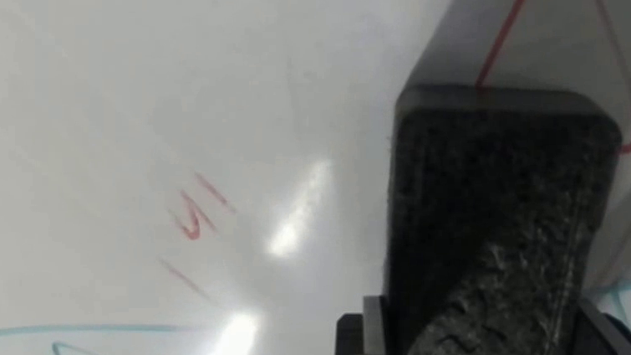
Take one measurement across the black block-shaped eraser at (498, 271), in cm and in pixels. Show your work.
Real size ≈ 4.9 cm
Opposite edges: (387, 261), (583, 279)
Apparent size = √((583 - 387)² + (279 - 261)²) = 197 px
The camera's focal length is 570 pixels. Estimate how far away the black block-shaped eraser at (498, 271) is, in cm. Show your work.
Distance = focal length · real size / apparent size = 570 · 4.9 / 197 = 14.2 cm
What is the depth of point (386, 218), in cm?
15.8
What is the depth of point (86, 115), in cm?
16.6
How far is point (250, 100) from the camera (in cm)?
16.0
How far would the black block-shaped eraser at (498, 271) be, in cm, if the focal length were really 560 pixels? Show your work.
Distance = focal length · real size / apparent size = 560 · 4.9 / 197 = 13.9 cm
